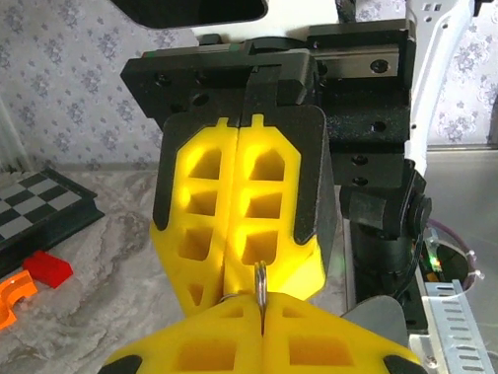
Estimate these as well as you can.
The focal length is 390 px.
For a 8.1 cm opening, is the red block narrow enough? Answer: Yes.
Checking: how far is the folded chessboard from my camera right now (centimeters)? Digits only. Answer: 58.1
